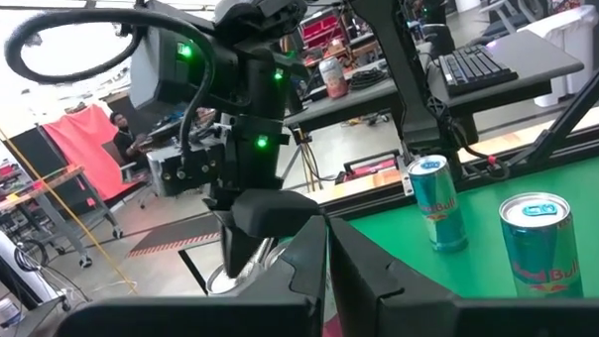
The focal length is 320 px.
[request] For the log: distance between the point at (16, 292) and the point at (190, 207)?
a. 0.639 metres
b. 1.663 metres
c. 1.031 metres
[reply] b
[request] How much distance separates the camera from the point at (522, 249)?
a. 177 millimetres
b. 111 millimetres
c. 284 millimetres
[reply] c
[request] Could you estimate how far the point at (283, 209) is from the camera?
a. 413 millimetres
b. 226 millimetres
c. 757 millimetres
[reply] b
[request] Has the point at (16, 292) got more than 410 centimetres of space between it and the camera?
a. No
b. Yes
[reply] a
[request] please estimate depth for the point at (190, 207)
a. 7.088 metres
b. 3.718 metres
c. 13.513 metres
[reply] b
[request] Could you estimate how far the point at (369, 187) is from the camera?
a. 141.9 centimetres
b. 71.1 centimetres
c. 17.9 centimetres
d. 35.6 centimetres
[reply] b
